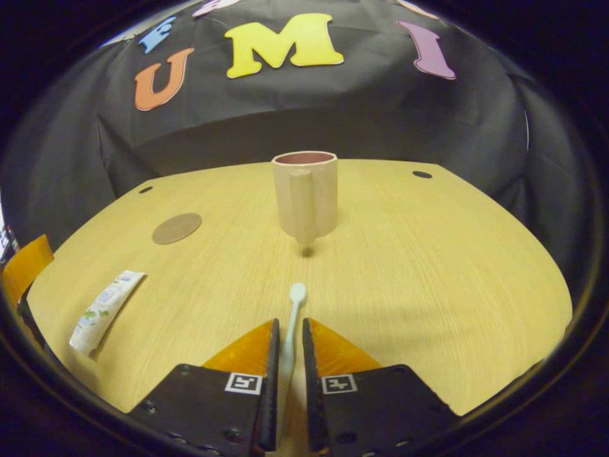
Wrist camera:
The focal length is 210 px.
the toothbrush at column 291, row 330 camera depth - 0.143 m
depth reading for the cup at column 305, row 200 - 0.196 m
depth at point column 242, row 311 - 0.167 m
depth reading for the desktop at column 426, row 266 - 0.198 m
camera range to the round coaster at column 177, row 228 - 0.303 m
point column 210, row 139 observed depth - 0.552 m
